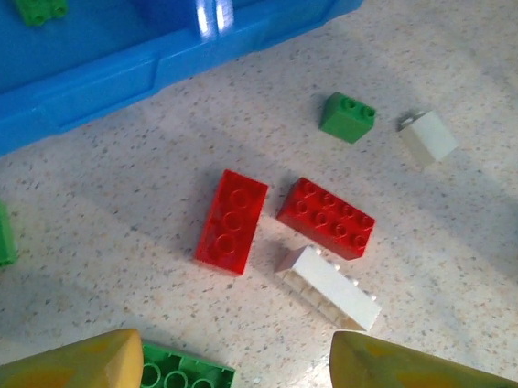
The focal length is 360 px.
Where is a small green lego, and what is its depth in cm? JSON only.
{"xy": [347, 115], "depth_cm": 26.4}
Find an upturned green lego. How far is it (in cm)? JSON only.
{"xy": [183, 382], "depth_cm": 20.2}
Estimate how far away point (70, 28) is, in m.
0.255
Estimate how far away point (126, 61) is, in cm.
20.4
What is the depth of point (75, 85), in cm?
19.4
